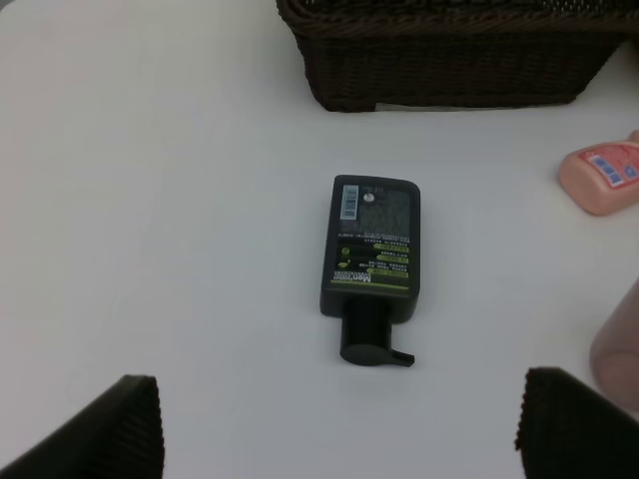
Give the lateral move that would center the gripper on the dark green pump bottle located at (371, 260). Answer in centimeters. 2.9 centimeters to the right.
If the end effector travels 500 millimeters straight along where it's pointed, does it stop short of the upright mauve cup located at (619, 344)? No.
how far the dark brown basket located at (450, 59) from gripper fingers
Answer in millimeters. Around 400 millimeters.
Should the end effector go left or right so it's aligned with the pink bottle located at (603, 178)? Right.
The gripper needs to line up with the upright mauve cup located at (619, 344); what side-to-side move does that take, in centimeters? 17.0 centimeters to the right.
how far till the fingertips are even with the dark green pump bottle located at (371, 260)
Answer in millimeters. Around 259 millimeters.
